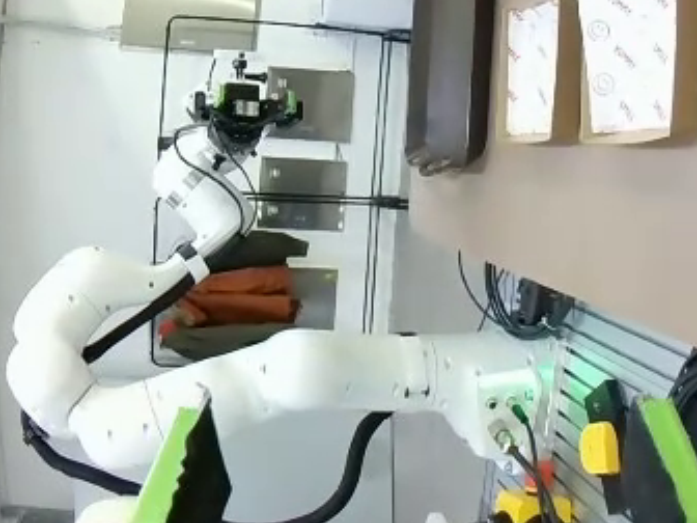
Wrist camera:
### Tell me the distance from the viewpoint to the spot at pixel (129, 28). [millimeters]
about 4064 millimeters

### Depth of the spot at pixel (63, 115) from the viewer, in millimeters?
about 4044 millimeters

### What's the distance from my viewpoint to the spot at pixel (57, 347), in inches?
about 38.0 inches

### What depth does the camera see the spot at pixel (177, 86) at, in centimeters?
about 414.7 centimeters

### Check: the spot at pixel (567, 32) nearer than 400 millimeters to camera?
nope

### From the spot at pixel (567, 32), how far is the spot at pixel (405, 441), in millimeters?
about 3860 millimeters

